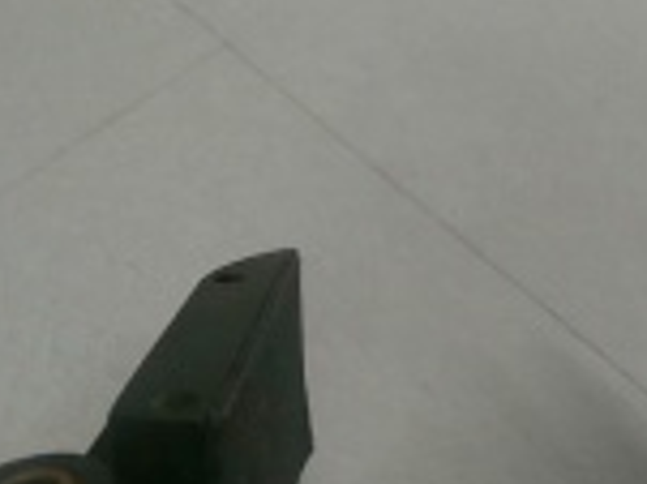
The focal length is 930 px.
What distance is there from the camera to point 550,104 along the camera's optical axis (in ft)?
0.498

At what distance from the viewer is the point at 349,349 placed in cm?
13.1

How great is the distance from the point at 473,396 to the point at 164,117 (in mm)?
67

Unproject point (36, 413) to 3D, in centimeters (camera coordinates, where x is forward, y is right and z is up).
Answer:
(12.8, -3.7, -2.3)

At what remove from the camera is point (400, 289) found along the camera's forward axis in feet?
0.443

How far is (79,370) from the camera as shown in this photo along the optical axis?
131mm

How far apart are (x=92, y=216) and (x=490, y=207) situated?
0.060m

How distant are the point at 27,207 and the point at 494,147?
0.072m

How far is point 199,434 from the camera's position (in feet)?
0.218

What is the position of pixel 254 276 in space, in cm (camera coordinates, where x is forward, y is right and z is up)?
(9.1, -0.6, -0.3)

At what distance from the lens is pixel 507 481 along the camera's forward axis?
0.119m

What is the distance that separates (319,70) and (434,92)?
0.020 m

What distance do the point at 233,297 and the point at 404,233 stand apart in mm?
58

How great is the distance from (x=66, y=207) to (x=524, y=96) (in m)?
0.074

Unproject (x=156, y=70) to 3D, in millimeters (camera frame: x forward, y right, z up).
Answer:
(158, -27, 28)

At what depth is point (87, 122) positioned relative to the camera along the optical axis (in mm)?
153

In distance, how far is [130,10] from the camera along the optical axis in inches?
6.53

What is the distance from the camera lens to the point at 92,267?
0.139 m
